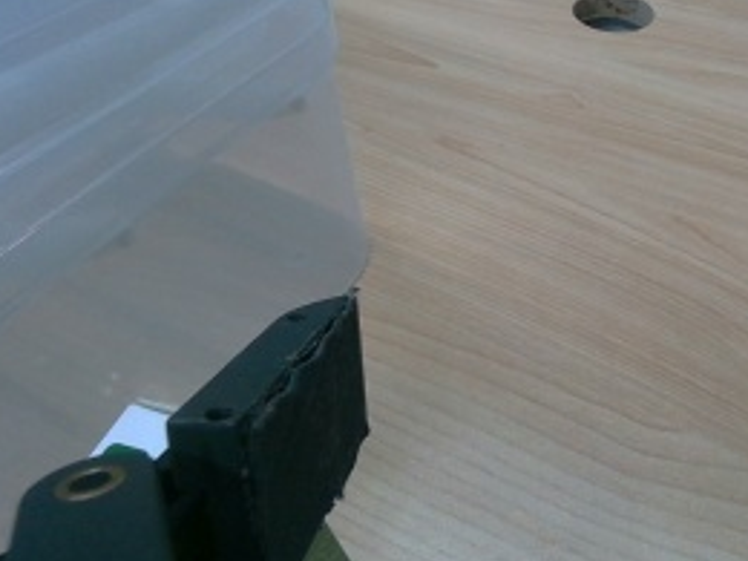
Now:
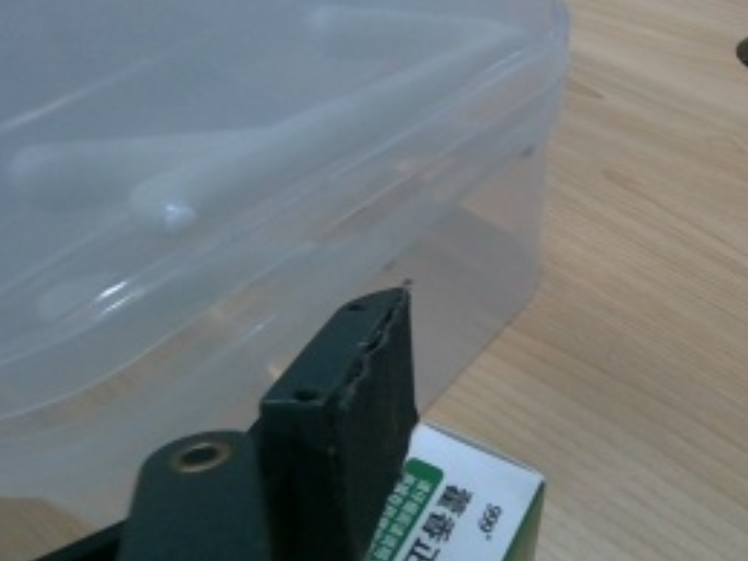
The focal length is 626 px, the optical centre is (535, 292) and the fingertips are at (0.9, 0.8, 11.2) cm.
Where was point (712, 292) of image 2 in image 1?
[552, 246]
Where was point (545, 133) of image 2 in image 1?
[314, 83]
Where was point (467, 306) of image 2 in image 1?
[253, 279]
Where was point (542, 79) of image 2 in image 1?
[302, 24]
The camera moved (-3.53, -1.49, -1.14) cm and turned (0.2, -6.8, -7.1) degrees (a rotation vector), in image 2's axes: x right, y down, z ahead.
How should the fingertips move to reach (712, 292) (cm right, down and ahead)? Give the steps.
Same point in image 1: (552, 246)
Lens distortion: small
Without the rotation = (552, 246) rotated by (-0.2, 6.8, 7.1) degrees = (632, 255)
Parallax in x = 632 - 712 = -80 px
Pixels from centre = 632 - 535 = 97 px
Depth = (focal length * move right - pixels from centre * move ahead) / parallax = (626 * (-3.53) - 97 * (-1.14)) / (-80) = (-2209.78 - (-110.58)) / (-80) = -2099.2 / (-80) = 26.2 cm
Right of the camera = (x - centre x) * depth / focal length = (712 - 535) * 26.2 / 626 = 7.4 cm
Down from the camera = (y - centre y) * depth / focal length = (292 - 292) * 26.2 / 626 = 0.0 cm
From the fingertips = (right, down, depth) - fingertips = (7.4, 0.0, 26.2) - (0.9, 0.8, 11.2) = (6.5, -0.8, 15.0) cm
If I closed now, would that point be between the fingertips? no
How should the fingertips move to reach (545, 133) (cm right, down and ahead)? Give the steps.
Same point in image 1: (314, 83)
Lens distortion: small
Without the rotation = (314, 83) rotated by (-0.2, 6.8, 7.1) degrees = (421, 72)
Parallax in x = 421 - 545 = -124 px
Pixels from centre = 421 - 535 = -114 px
Depth = (focal length * move right - pixels from centre * move ahead) / parallax = (626 * (-3.53) - (-114) * (-1.14)) / (-124) = (-2209.78 - 129.96) / (-124) = -2339.74 / (-124) = 18.9 cm
Right of the camera = (x - centre x) * depth / focal length = (545 - 535) * 18.9 / 626 = 0.3 cm
Down from the camera = (y - centre y) * depth / focal length = (133 - 292) * 18.9 / 626 = -4.8 cm
From the fingertips = (right, down, depth) - fingertips = (0.3, -4.8, 18.9) - (0.9, 0.8, 11.2) = (-0.6, -5.6, 7.7) cm
If I closed now, would that point be between the fingertips? no
